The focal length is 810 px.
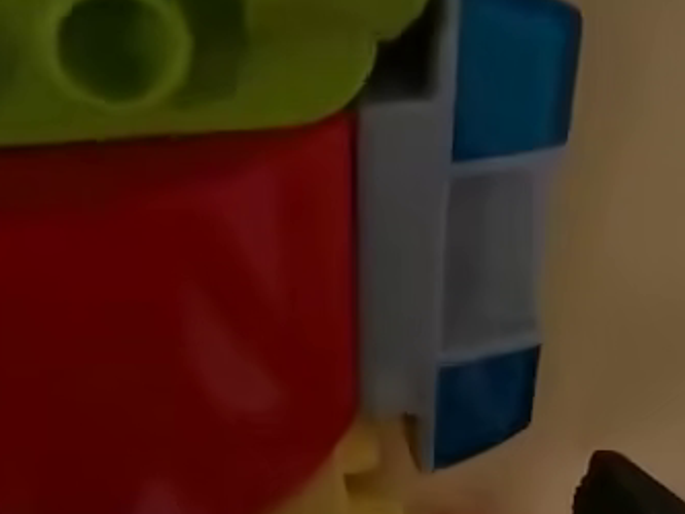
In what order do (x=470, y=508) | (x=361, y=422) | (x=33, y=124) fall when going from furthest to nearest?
(x=470, y=508) → (x=361, y=422) → (x=33, y=124)

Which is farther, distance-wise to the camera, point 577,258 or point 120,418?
point 577,258

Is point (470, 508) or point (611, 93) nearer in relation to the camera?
point (611, 93)

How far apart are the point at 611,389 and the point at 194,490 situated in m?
0.061

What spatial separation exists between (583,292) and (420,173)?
0.038 meters

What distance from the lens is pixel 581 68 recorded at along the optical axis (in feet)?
0.264

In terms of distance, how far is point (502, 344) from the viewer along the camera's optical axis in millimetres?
79

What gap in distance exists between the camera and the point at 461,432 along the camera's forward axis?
0.082 metres

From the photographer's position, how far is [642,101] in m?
0.084

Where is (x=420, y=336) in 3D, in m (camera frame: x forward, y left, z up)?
(0.074, -0.007, -0.007)

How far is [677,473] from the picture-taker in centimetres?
11.4

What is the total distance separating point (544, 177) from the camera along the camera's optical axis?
7.1 cm

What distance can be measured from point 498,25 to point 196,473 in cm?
4.2

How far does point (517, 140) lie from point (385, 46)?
0.014m

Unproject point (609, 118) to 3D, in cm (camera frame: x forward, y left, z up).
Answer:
(8.4, -2.8, 1.5)

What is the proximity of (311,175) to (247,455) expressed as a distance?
23 mm

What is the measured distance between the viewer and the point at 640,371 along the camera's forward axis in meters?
0.103

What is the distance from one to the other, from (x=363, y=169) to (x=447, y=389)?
25mm

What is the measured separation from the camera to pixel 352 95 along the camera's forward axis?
0.060 metres

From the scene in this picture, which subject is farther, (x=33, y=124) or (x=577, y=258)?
(x=577, y=258)

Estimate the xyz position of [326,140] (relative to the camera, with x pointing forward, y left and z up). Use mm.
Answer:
(60, 1, 9)

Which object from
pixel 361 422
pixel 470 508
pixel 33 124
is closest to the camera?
pixel 33 124

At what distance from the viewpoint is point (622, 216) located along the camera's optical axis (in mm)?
91
